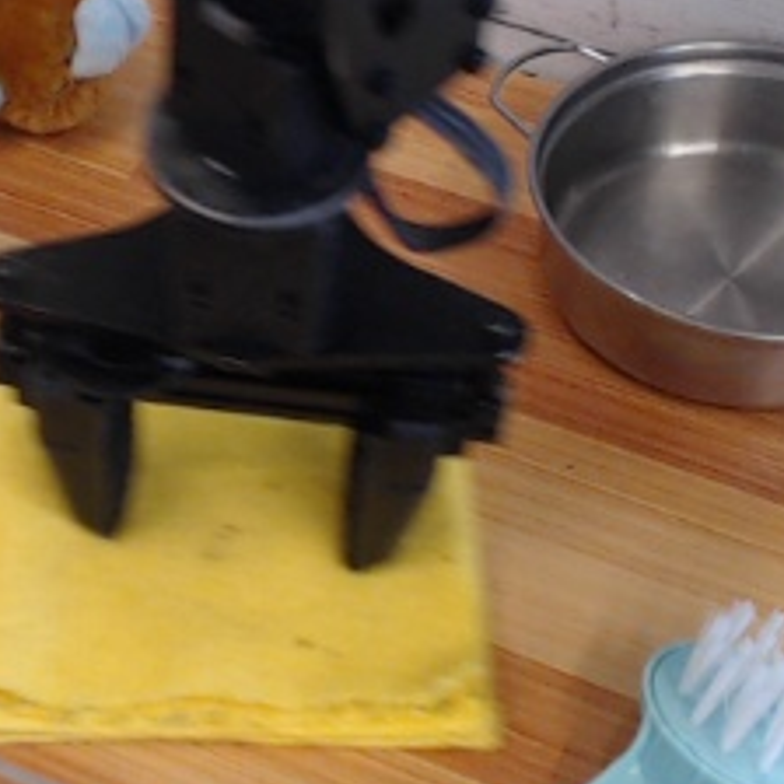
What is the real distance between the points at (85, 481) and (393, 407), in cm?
6.6
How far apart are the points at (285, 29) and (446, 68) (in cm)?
3.5
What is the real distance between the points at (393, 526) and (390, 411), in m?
0.03
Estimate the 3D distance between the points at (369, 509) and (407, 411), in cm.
2.8
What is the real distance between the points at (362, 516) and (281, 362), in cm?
4.7
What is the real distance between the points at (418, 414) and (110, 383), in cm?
5.9
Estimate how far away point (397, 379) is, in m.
0.40
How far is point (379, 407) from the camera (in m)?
0.41
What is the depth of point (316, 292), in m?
0.38
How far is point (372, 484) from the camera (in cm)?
41.3
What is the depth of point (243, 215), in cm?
35.1
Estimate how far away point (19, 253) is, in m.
0.40
